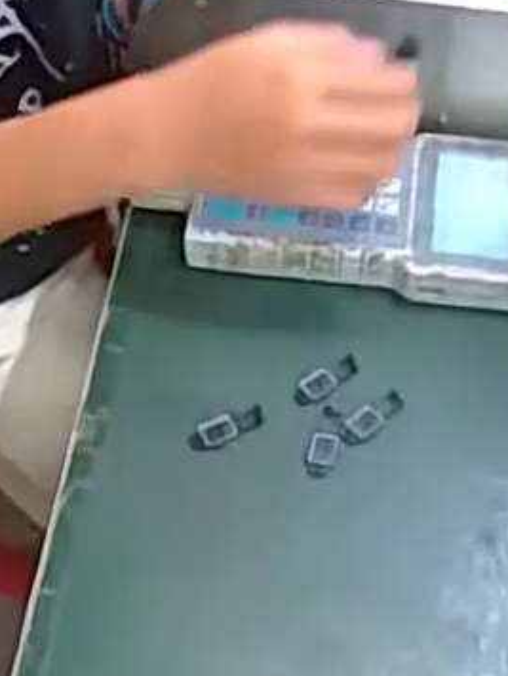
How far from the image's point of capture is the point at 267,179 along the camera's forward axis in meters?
0.600

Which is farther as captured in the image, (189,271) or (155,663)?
(189,271)

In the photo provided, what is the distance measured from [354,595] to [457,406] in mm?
121

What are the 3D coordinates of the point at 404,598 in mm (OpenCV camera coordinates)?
(71, 124, 571)

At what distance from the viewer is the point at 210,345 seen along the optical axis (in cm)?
66.3

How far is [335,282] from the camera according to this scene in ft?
2.224

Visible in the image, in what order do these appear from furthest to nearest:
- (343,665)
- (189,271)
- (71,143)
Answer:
(189,271), (71,143), (343,665)

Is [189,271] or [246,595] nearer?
[246,595]

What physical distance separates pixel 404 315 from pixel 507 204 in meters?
0.090

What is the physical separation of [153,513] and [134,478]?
0.022m

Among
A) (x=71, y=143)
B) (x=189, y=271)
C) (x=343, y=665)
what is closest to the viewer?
(x=343, y=665)

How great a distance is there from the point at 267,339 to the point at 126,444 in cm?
10.0

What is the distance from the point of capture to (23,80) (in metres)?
0.815

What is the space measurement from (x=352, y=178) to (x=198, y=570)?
0.204 metres

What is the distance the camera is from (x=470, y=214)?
0.687 metres

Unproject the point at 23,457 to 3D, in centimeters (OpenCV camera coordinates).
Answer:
(-16.1, 8.4, 85.5)

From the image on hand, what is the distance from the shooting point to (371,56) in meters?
0.600

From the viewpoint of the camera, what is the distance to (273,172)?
0.595m

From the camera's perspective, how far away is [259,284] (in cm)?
68.4

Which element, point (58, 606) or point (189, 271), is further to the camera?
point (189, 271)

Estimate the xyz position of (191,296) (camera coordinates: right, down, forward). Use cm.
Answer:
(-3.5, -2.3, 68.5)

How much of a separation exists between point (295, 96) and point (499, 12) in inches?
6.22

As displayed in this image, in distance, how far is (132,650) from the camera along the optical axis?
56.1 cm
